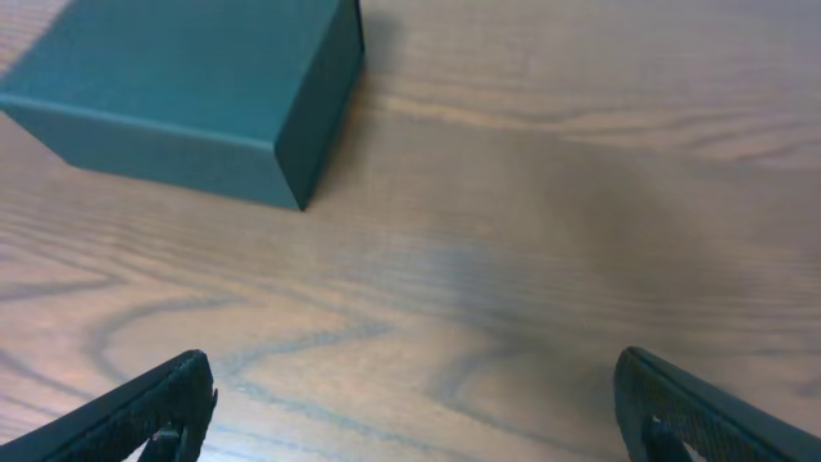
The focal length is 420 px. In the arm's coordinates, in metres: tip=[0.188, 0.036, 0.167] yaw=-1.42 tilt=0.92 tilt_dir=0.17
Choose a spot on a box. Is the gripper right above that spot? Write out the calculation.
Box: pixel (177, 91)
Where the gripper would land: (414, 426)
Gap right in the picture ≈ -0.152 m
Gap up in the picture ≈ 0.190 m
Picture right, in the arm's axes = (cos(yaw), sin(yaw)) = (cos(-1.42), sin(-1.42)) = (0.150, -0.989)
Picture up, in the arm's axes = (-sin(yaw), cos(yaw)) = (0.989, 0.150)
Move = gap right × picture right + gap up × picture up = -0.152 × (0.150, -0.989) + 0.190 × (0.989, 0.150) = (0.165, 0.179) m
Goal = tip + move = (0.188, 0.036) + (0.165, 0.179) = (0.353, 0.215) m
Length of the move = √(0.165² + 0.179²) = 0.243 m
Lined up (within 0.02 m)? 0.243 ≥ 0.02, so no
